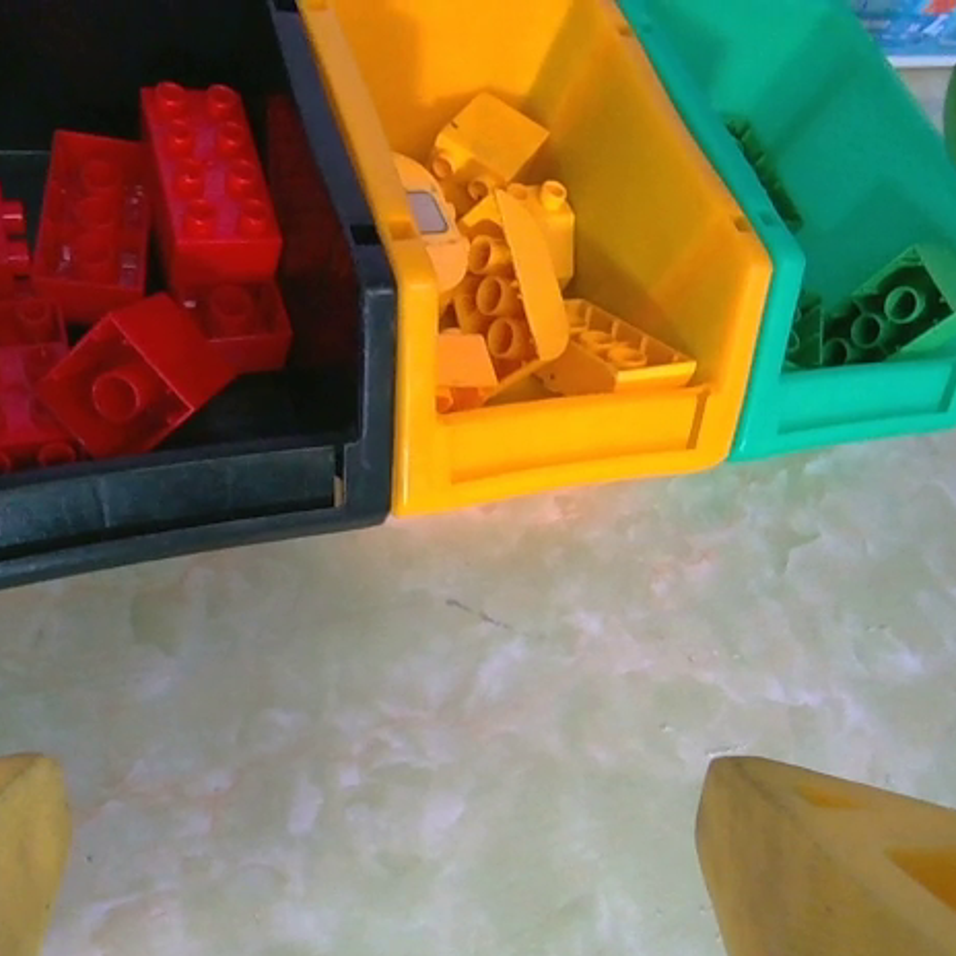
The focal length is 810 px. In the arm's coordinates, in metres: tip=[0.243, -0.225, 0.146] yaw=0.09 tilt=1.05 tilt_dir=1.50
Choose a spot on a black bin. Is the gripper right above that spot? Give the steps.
Black bin: at (126, 516)
Where the gripper would land: (240, 852)
Error right in the image ≈ -0.040 m
Error up in the image ≈ 0.071 m
Image right, in the arm's axes = (cos(yaw), sin(yaw)) = (cos(0.09), sin(0.09)) = (0.996, 0.090)
Image up, in the arm's axes = (-sin(yaw), cos(yaw)) = (-0.090, 0.996)
Move = error right × image right + error up × image up = -0.040 × (0.996, 0.090) + 0.071 × (-0.090, 0.996) = (-0.046, 0.067) m
New position = tip + move = (0.243, -0.225) + (-0.046, 0.067) = (0.197, -0.158) m
Distance to move = √((-0.046)² + 0.067²) = 0.081 m
Lined up (within 0.02 m)? 0.081 ≥ 0.02, so no
